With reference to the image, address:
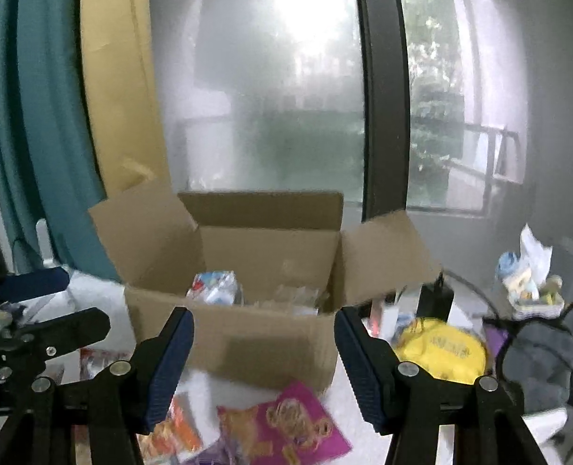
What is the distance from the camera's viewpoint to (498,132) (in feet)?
1.316

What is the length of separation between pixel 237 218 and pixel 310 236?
0.430 feet

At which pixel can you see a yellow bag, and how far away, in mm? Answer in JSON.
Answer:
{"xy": [442, 347], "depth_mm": 301}

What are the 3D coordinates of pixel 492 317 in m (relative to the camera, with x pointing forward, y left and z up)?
(0.286, -0.259, -0.103)

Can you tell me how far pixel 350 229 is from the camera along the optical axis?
1.577 feet

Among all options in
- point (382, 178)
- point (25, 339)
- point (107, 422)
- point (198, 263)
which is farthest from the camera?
point (198, 263)

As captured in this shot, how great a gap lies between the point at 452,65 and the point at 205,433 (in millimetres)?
645

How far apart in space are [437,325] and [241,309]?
0.837ft

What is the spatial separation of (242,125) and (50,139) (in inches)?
15.45

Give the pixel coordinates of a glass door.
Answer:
(277, 92)

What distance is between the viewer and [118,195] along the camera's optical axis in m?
0.379

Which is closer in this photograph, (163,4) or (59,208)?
(163,4)

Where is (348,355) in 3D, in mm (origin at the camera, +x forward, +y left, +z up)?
(97, -23, -44)

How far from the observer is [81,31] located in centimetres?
31.0

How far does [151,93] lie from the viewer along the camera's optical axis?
0.414 metres

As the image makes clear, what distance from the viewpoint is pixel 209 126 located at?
1.707ft

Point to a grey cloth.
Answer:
(555, 361)

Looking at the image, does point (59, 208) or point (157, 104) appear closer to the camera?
point (157, 104)

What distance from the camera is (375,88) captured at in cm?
40.1

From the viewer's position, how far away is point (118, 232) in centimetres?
35.5

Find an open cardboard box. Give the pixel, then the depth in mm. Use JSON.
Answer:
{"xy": [263, 342], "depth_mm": 300}
